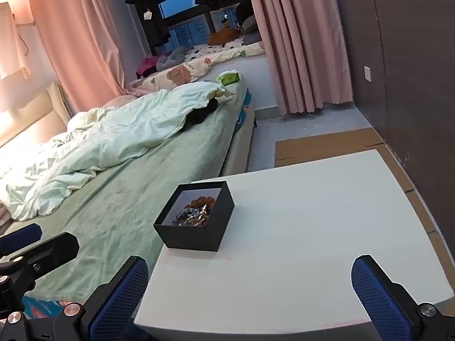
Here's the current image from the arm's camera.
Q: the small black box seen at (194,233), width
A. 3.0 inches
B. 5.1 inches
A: B. 5.1 inches
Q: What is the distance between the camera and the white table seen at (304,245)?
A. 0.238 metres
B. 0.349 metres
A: B. 0.349 metres
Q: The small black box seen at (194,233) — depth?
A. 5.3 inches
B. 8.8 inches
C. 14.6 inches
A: C. 14.6 inches
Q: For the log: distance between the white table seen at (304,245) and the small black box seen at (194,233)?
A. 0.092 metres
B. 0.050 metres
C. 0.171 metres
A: C. 0.171 metres
